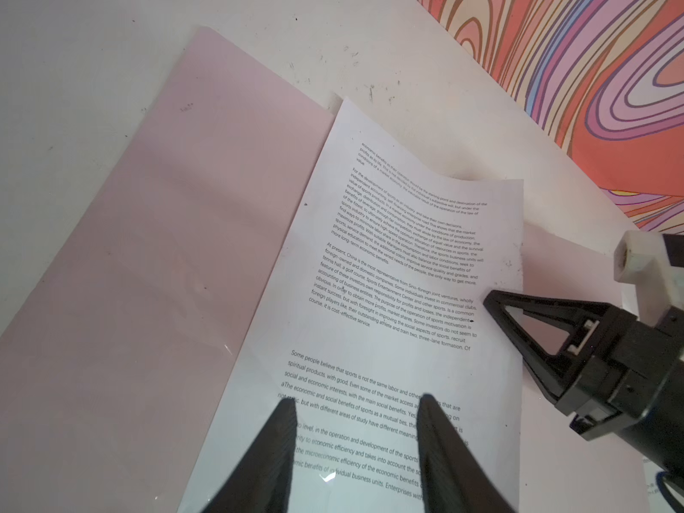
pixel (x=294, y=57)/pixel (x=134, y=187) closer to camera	Pixel (x=134, y=187).
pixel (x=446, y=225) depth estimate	12.0 inches.
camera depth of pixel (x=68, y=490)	5.5 inches.
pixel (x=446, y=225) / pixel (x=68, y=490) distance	12.6 inches.
